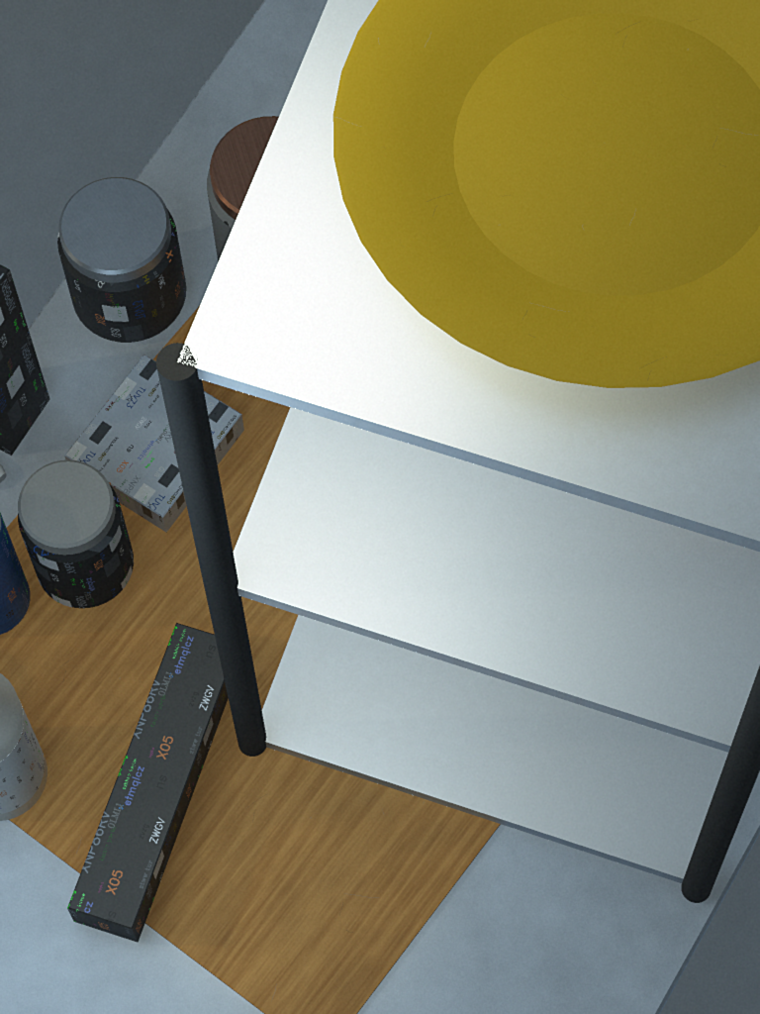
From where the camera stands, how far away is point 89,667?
5.458 feet

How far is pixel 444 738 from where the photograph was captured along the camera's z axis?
163.0 cm

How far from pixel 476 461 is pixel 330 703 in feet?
1.764

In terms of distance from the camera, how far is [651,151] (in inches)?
46.15

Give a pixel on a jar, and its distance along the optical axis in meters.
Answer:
(122, 259), 1.669 meters

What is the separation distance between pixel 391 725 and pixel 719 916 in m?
0.817

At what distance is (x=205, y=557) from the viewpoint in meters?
1.328

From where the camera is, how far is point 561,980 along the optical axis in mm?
1583

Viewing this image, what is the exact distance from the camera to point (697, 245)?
1153 millimetres

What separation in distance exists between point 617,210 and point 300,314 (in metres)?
0.150

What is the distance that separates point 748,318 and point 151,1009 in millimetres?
668

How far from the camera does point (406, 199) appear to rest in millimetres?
1154

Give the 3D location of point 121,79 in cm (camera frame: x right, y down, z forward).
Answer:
(-27.1, -44.7, 271.2)

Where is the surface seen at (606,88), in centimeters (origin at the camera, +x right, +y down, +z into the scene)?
(10.3, -19.1, 118.5)

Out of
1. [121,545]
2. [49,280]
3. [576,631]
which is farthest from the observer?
[49,280]

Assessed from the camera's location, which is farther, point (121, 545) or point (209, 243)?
point (209, 243)

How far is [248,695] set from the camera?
1.533 metres

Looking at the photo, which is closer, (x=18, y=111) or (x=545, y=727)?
(x=545, y=727)
